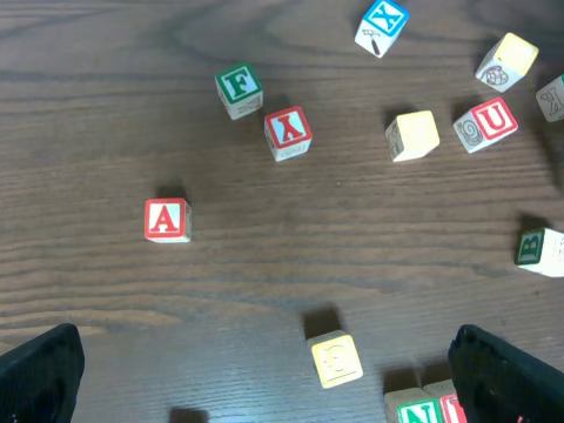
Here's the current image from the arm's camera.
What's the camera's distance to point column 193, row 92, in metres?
0.335 metres.
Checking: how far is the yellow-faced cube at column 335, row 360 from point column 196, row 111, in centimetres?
23.2 centimetres.
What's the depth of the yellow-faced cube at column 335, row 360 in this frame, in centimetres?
27.0 centimetres.
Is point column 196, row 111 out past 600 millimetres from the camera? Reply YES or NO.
NO.
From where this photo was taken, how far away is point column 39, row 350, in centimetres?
7.7 centimetres.
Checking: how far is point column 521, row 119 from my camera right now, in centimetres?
34.9 centimetres.
